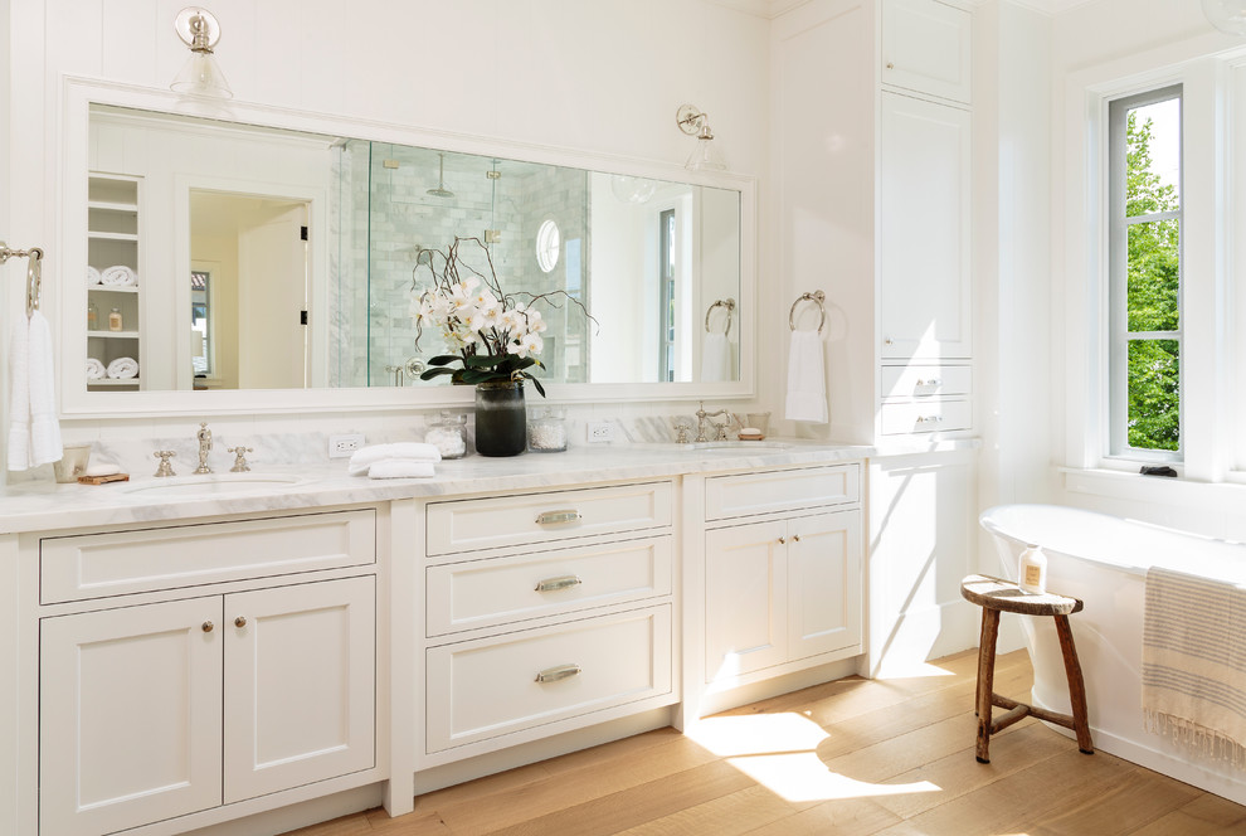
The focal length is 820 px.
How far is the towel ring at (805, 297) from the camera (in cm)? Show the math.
Edges: (820, 289), (820, 333)
Physical span ≈ 18.1 cm
Span in pixels = 333 - 289 = 44 px
Distance from the camera = focal length · physical span / span in pixels = 820 · 18.1 / 44 = 337.3 cm
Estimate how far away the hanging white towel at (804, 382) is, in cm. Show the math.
Edges: (807, 330), (807, 421)
Physical span ≈ 37.6 cm
Span in pixels = 421 - 330 = 91 px
Distance from the camera = focal length · physical span / span in pixels = 820 · 37.6 / 91 = 338.8 cm
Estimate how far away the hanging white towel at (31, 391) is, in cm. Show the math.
Edges: (36, 309), (35, 467)
Physical span ≈ 38.1 cm
Span in pixels = √((36 - 35)² + (467 - 309)²) = 158 px
Distance from the camera = focal length · physical span / span in pixels = 820 · 38.1 / 158 = 197.7 cm
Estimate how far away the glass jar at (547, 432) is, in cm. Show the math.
Edges: (547, 406), (547, 452)
Physical span ≈ 16.6 cm
Span in pixels = 452 - 406 = 46 px
Distance from the camera = focal length · physical span / span in pixels = 820 · 16.6 / 46 = 295.9 cm
